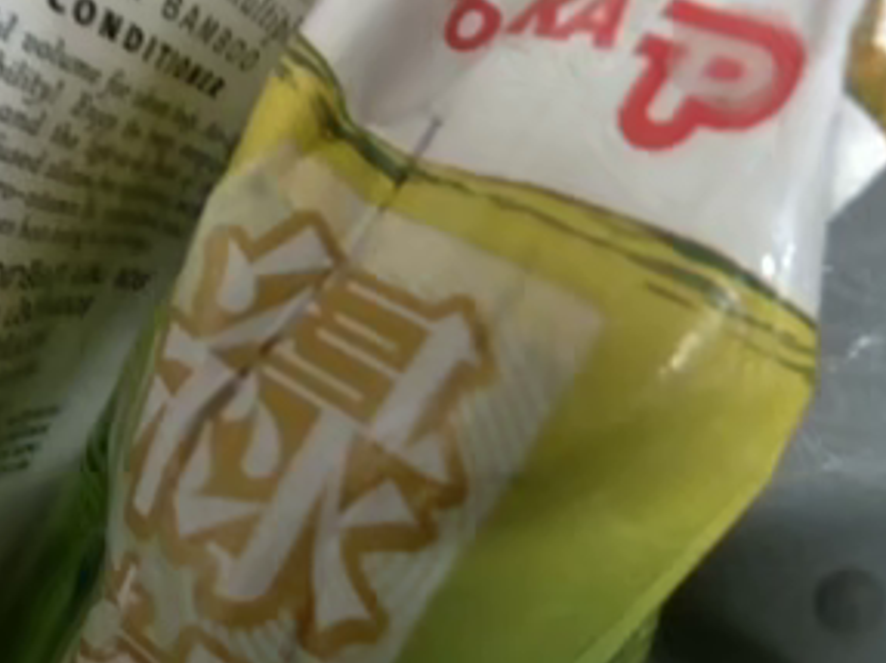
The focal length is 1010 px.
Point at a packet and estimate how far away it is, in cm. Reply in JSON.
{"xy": [461, 393], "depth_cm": 5.7}
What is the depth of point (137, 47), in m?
0.07
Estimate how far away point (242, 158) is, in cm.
6.8
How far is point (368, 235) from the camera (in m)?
0.06
